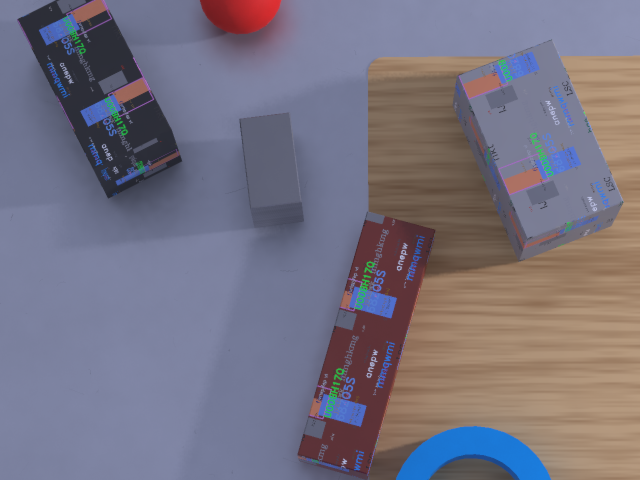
Q: For this image, determine the depth of the spot at pixel (65, 244). [meters]
A: About 1.48 meters
Q: Depth of the spot at pixel (296, 466) from the viewer (meters)?
A: About 1.44 meters
Q: Checking: how far is the spot at pixel (121, 136) from my camera right now (meters)?
A: About 1.41 meters
Q: what is distance between the spot at pixel (338, 243) and the box @ (366, 345)
[meters]
A: About 0.09 meters
Q: the depth at the box @ (366, 345) (meters)?
A: About 1.42 meters
Q: Camera distance of the spot at pixel (574, 419) (meters)?
A: About 1.44 meters
